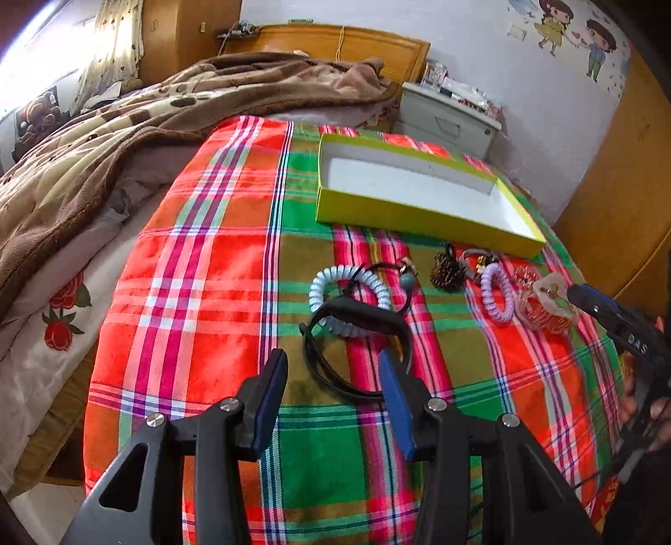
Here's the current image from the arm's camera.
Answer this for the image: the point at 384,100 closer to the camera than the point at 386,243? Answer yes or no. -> No.
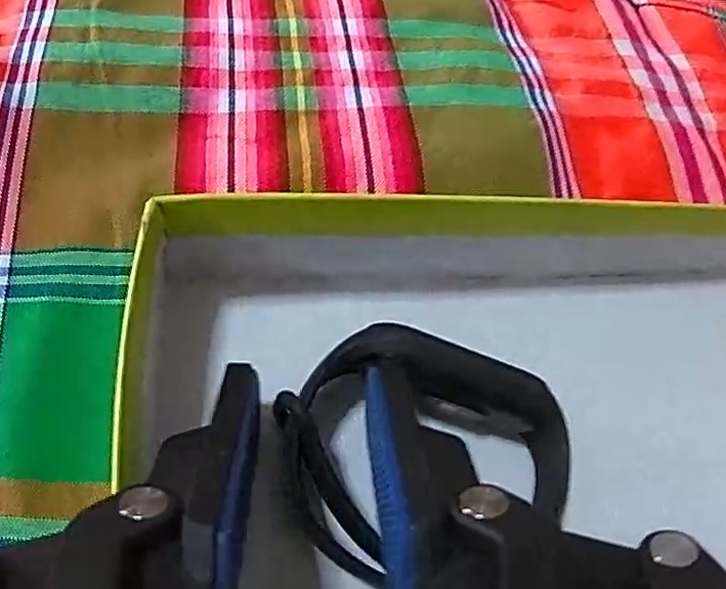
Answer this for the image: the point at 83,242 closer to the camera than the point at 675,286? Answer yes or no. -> Yes.
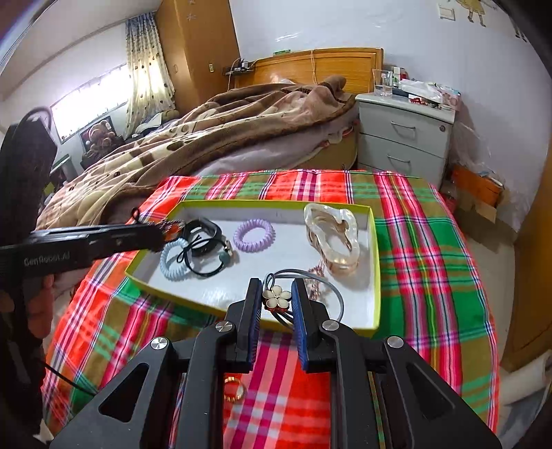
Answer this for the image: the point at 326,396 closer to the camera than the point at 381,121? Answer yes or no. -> Yes.
